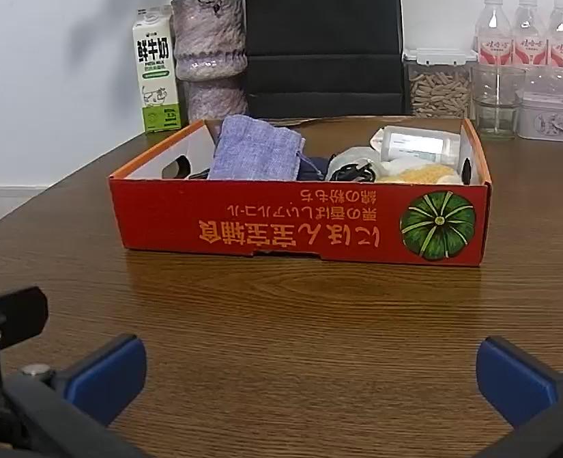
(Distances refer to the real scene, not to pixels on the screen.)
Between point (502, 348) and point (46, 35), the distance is 118.9 centimetres.
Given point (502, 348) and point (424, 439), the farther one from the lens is point (424, 439).
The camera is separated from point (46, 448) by 6.9 centimetres.
